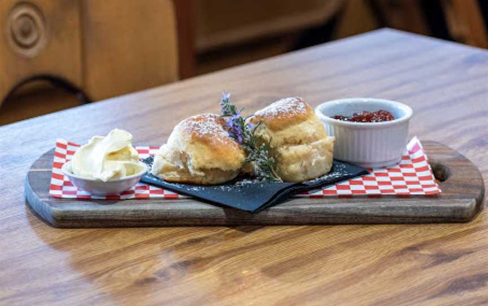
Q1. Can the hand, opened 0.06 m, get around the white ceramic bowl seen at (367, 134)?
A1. no

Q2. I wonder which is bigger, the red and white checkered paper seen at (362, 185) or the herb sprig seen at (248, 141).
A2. The red and white checkered paper, I'd say.

